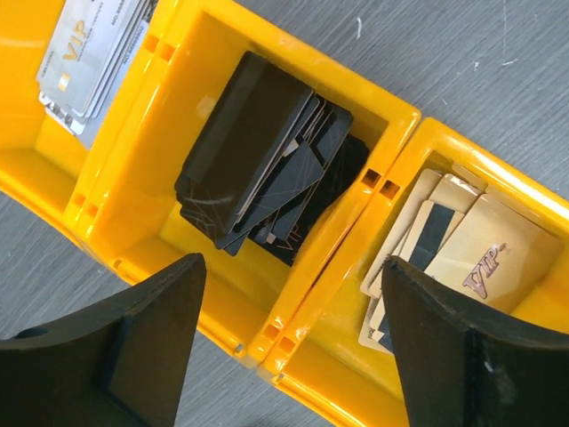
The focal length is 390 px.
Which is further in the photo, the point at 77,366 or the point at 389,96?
the point at 389,96

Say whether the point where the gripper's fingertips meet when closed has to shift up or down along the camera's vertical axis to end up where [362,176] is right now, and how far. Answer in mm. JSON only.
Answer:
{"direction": "up", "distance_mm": 36}

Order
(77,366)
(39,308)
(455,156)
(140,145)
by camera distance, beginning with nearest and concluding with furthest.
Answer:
(77,366), (455,156), (140,145), (39,308)

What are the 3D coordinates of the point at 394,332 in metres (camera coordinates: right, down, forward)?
(0.038, 0.041, 0.132)

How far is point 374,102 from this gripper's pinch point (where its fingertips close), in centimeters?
7.7

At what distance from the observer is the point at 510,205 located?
0.202 metres

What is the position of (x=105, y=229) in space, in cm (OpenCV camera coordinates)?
(-9.8, 0.9, 21.4)

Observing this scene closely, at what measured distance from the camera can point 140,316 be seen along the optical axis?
9.1 centimetres

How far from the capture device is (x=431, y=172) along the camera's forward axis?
8.67 inches

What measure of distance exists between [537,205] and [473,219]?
0.203 ft

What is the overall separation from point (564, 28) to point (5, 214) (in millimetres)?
405

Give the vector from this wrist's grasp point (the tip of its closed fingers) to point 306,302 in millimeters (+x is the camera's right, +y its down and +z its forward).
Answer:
(8, 22, 31)

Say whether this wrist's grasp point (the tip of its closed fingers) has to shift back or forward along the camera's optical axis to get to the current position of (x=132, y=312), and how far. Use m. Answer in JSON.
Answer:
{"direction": "back", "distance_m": 0.059}

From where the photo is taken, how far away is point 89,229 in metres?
0.204

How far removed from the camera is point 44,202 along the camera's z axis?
0.829 ft

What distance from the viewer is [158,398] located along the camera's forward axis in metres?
0.103

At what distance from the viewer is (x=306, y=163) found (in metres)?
0.224

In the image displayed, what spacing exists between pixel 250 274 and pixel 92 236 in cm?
10.2

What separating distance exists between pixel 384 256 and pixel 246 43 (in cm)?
14.8

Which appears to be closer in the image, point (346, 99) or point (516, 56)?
point (346, 99)

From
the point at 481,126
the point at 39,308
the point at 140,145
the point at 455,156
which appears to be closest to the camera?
the point at 455,156

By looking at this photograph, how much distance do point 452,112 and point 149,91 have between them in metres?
0.168

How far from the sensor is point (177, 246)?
0.275 m

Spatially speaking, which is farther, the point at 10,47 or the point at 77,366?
the point at 10,47

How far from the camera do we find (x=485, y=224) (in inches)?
8.33

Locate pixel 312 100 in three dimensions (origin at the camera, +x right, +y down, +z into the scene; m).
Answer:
(0.016, -0.064, 0.217)
